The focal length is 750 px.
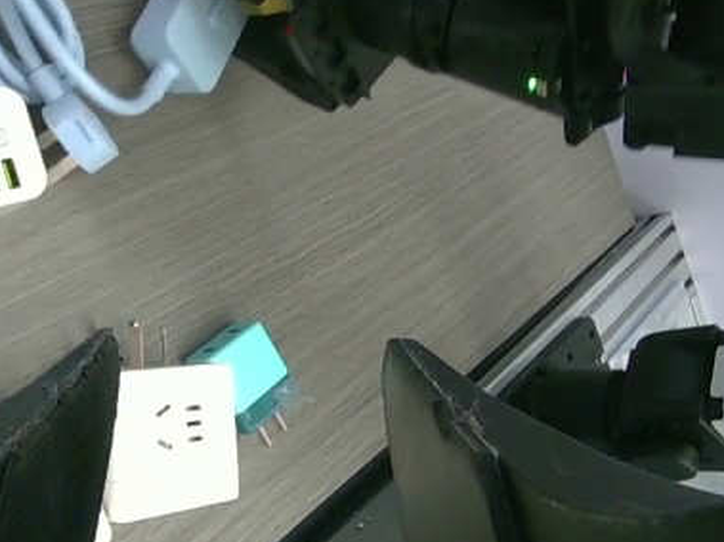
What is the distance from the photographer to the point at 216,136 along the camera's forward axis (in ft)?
1.326

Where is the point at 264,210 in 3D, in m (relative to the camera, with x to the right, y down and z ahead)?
(-0.056, -0.034, 0.423)

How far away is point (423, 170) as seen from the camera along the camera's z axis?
1.725ft

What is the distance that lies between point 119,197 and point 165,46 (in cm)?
7.6

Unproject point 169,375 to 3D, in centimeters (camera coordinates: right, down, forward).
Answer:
(-7.9, 4.3, 30.2)

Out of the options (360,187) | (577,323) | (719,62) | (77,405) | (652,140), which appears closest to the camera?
(77,405)

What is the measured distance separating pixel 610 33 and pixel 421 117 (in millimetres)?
274

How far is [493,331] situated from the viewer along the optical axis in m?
0.562

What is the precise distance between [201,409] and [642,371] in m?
0.305

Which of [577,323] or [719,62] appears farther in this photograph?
[577,323]

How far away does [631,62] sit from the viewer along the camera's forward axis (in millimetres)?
260

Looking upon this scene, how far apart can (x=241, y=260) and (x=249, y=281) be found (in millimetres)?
12

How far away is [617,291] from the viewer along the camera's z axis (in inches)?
27.42

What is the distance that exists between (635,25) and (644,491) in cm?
21.6

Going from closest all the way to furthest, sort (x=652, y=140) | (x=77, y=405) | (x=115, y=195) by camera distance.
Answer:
(x=77, y=405)
(x=652, y=140)
(x=115, y=195)

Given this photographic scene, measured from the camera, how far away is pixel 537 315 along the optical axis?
0.608 m

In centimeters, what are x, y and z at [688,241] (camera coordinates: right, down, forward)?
(32.7, -3.1, 79.8)

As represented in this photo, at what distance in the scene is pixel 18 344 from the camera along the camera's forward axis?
31.5cm

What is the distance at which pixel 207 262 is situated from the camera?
0.391 metres

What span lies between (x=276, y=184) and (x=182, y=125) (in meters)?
0.067

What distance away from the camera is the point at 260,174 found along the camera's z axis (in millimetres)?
423

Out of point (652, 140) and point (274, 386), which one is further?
point (274, 386)

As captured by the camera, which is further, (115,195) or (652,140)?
(115,195)
